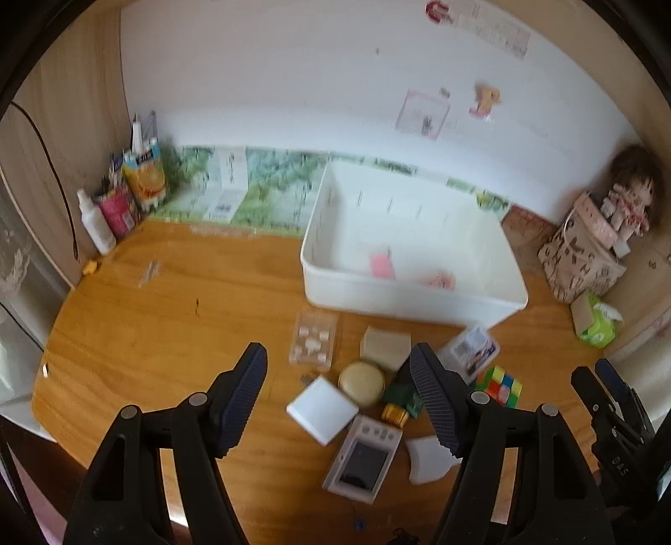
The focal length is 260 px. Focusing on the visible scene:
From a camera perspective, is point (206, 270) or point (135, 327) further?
point (206, 270)

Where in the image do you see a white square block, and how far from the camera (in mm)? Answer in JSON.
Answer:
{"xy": [322, 409], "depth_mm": 229}

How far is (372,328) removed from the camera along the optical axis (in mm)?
294

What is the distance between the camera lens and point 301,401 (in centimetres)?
23.0

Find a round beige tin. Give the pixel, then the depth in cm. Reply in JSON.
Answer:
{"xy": [362, 384], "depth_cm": 26.2}

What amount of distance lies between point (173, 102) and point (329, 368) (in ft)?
1.610

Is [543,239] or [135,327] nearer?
[135,327]

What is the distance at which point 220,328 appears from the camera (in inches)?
11.47

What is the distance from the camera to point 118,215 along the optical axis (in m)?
0.316

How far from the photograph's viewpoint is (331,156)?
1.270 feet

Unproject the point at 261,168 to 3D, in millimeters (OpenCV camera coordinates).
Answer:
(-133, -198, 415)

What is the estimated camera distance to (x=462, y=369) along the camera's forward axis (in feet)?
0.874

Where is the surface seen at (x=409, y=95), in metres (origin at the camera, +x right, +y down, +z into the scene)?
(0.106, -0.267, 0.293)

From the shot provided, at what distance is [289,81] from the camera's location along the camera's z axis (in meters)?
0.289

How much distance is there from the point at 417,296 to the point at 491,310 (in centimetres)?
11.0

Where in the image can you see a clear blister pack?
(313, 338)

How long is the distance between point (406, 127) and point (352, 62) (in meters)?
0.131

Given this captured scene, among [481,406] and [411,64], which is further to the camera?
[411,64]

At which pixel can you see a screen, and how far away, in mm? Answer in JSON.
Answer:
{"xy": [363, 459], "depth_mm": 207}

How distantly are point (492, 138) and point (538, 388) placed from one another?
410 mm

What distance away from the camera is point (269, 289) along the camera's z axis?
0.335 m

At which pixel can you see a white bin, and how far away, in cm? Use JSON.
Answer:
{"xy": [403, 294], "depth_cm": 27.6}

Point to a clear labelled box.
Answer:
(472,346)
